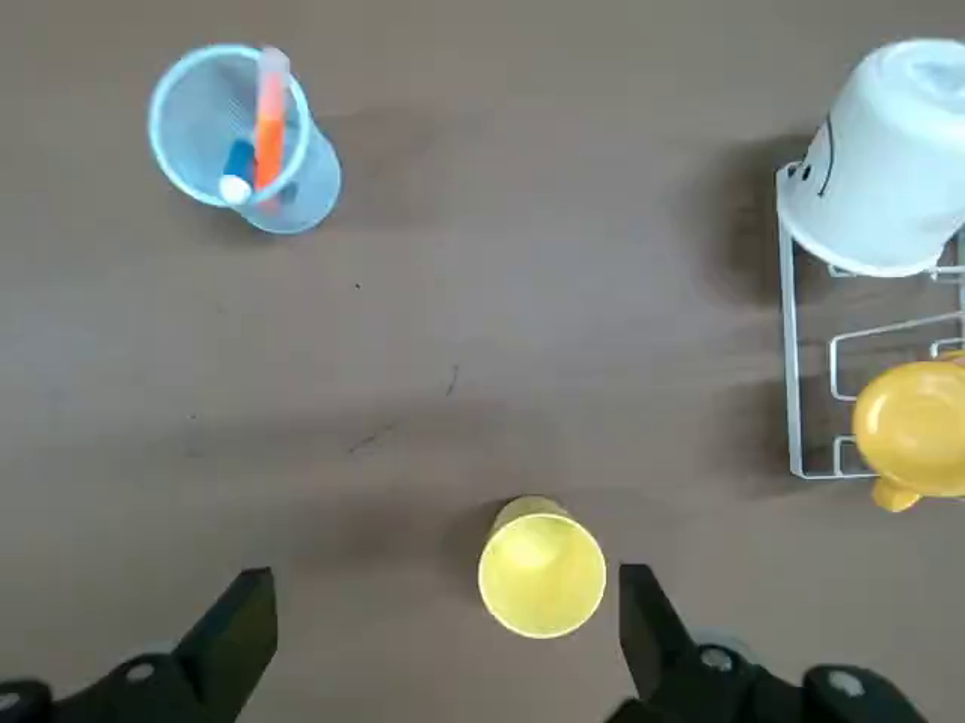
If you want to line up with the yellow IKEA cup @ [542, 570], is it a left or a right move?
right
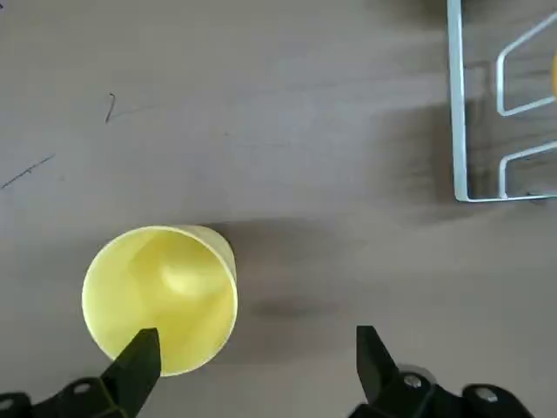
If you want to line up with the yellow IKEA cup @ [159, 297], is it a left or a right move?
left
